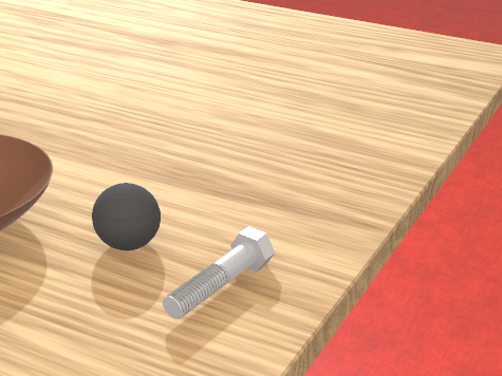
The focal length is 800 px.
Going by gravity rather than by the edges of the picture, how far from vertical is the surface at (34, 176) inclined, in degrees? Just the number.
46

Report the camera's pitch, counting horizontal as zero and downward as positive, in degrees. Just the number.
28

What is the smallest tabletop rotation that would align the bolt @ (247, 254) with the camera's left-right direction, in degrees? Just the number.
53

